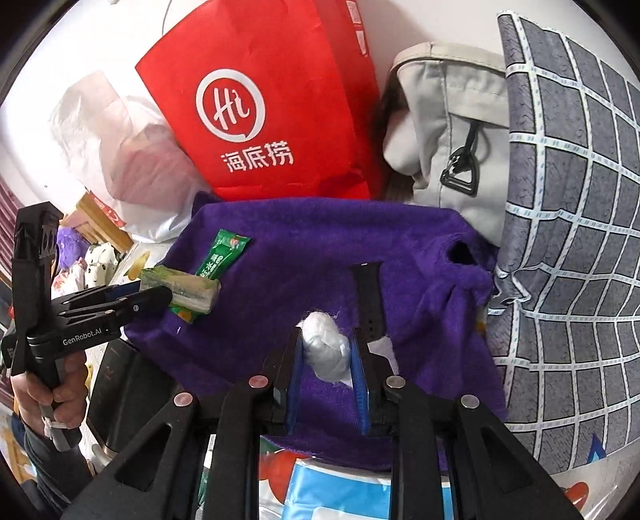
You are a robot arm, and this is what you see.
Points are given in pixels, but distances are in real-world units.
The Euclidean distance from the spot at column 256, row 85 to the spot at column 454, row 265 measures 21.3 cm.
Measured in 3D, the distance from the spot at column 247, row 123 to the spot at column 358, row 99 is 10.6 cm.
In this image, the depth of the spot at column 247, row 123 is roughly 19.8 cm.
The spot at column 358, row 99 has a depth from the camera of 17.4 cm.
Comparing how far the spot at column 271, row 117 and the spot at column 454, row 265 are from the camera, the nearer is the spot at column 454, row 265.
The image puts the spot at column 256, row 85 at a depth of 16.0 cm.
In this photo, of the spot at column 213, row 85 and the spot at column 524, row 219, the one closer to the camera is the spot at column 524, row 219.
